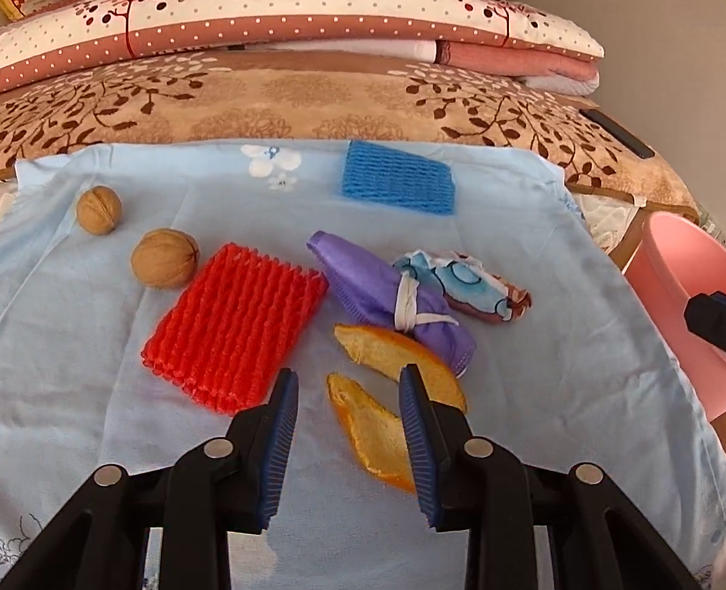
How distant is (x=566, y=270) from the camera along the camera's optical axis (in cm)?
26.3

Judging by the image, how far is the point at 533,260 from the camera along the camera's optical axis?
26.3cm

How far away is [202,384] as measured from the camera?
5.64 inches

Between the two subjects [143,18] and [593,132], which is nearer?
[143,18]

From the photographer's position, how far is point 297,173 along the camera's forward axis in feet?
0.926

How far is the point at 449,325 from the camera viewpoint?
0.596ft

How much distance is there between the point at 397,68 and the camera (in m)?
0.473

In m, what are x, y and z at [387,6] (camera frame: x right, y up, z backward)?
(0.041, 0.427, -0.441)

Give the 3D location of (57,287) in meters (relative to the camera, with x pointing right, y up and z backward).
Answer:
(-0.186, 0.003, -0.175)

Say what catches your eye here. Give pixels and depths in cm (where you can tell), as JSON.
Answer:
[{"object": "blue foam net", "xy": [399, 179]}, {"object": "patterned wrapper", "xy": [469, 290], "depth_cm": 20.8}, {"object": "brown leaf blanket", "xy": [284, 109], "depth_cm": 35.6}, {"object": "light blue cloth", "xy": [39, 378], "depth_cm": 13.8}, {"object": "folded dotted quilt", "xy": [284, 18], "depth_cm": 43.1}, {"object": "purple cloth roll", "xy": [382, 294], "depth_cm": 17.9}]

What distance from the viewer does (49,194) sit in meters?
0.203

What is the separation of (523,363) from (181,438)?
17.9 cm

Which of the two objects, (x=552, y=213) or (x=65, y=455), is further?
(x=552, y=213)

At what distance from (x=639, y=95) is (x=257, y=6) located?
5.233 ft

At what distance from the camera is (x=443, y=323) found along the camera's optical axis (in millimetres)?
181

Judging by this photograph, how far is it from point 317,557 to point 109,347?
14.1cm

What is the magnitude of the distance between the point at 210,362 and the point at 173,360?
1.6 centimetres

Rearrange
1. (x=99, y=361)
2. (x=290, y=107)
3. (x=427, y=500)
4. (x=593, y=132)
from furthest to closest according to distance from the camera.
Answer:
(x=593, y=132) > (x=290, y=107) > (x=99, y=361) > (x=427, y=500)
